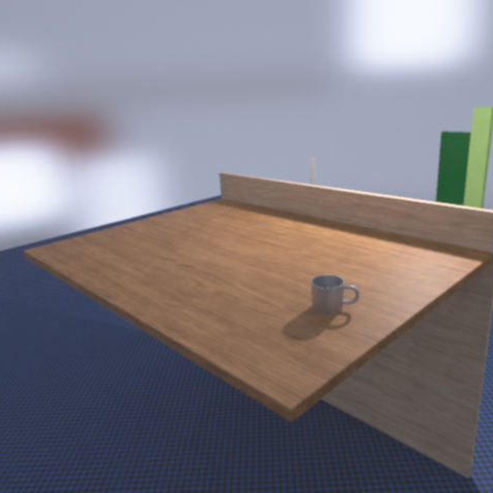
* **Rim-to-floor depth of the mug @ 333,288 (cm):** 7.1 centimetres
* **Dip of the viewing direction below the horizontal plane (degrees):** 19 degrees
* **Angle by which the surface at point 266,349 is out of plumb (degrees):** 90 degrees
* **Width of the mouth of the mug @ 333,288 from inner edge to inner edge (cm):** 8.1 centimetres
